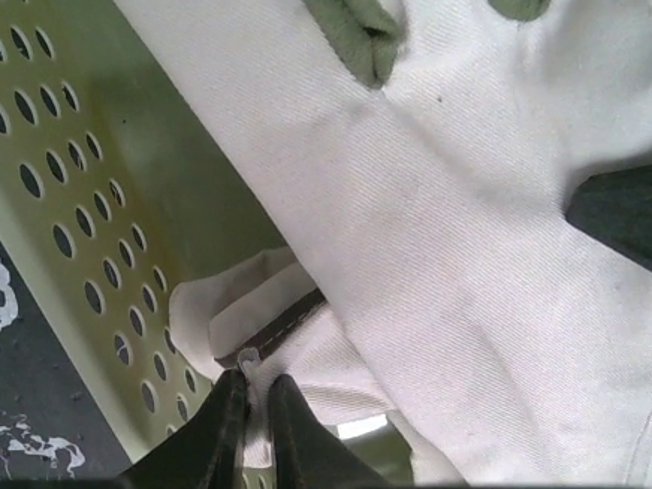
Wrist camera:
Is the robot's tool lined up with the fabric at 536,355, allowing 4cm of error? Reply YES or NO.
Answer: NO.
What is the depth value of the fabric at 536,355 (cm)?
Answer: The z-distance from the camera to the fabric at 536,355 is 16.0cm.
